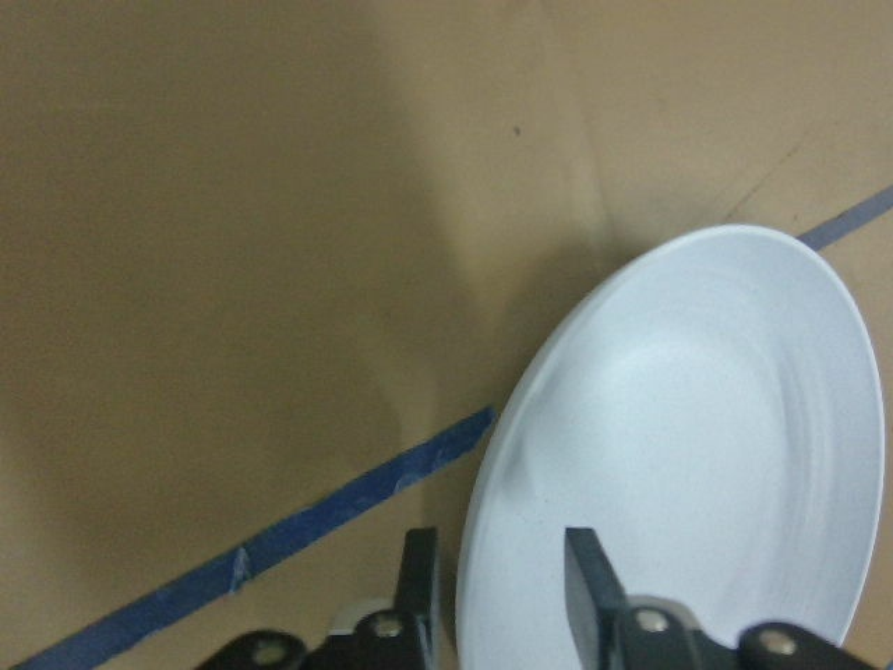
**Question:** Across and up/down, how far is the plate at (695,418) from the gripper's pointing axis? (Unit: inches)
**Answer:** right: 2.9 in; up: 0.8 in

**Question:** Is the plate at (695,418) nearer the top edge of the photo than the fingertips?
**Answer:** yes

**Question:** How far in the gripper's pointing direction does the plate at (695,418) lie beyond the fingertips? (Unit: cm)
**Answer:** 7.0 cm

